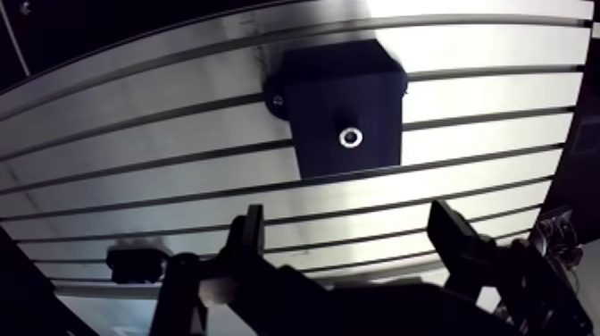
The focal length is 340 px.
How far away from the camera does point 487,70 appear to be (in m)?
0.264

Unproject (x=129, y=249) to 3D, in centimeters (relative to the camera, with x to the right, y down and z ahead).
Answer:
(-21.1, 10.4, 41.5)

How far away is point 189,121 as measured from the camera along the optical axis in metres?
0.296

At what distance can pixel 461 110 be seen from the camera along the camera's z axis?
28.7 cm

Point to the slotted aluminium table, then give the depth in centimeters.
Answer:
(179, 117), 29.4 centimeters

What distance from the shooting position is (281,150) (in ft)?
1.039

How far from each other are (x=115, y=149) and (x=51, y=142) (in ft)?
0.285

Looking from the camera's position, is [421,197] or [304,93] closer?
[304,93]

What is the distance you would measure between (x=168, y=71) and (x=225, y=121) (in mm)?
68

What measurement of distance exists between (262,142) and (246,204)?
77 millimetres

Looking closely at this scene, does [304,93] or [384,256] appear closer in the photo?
[304,93]

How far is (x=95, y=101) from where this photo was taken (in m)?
0.278

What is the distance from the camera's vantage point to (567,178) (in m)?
1.581

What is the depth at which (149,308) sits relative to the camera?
1.607 feet

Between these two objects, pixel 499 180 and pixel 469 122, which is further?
pixel 499 180

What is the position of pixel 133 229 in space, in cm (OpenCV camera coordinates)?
(-18.9, 7.1, 38.8)

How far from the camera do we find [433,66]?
10.26 inches

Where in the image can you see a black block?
[344, 108]

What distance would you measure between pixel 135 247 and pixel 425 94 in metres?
0.385
